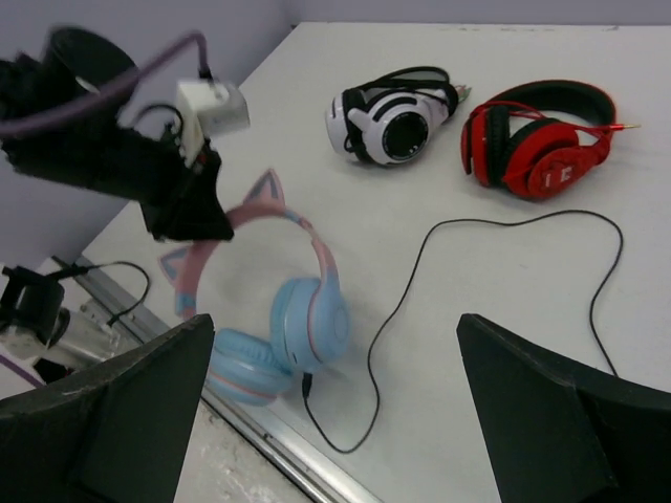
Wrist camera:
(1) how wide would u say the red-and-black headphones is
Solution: approx. 18.1 cm
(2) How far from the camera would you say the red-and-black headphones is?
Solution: approx. 42.2 cm
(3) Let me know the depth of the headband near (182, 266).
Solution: approx. 44.6 cm
